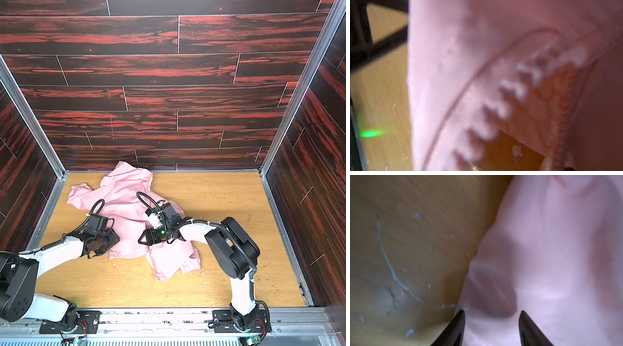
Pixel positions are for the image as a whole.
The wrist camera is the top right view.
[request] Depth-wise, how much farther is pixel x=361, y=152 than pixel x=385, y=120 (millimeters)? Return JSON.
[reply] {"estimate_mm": 56}
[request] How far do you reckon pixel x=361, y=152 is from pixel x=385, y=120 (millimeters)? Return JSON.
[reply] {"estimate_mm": 97}
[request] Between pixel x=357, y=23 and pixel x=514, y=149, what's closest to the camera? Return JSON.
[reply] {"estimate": "pixel x=357, y=23"}
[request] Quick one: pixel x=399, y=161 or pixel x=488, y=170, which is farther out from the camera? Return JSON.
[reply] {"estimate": "pixel x=399, y=161"}
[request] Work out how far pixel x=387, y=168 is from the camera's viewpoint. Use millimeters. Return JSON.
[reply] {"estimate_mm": 285}
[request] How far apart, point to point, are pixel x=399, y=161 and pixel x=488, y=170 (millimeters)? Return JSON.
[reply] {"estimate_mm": 147}
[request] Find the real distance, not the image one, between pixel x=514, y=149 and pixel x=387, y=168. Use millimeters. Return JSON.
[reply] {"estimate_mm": 209}
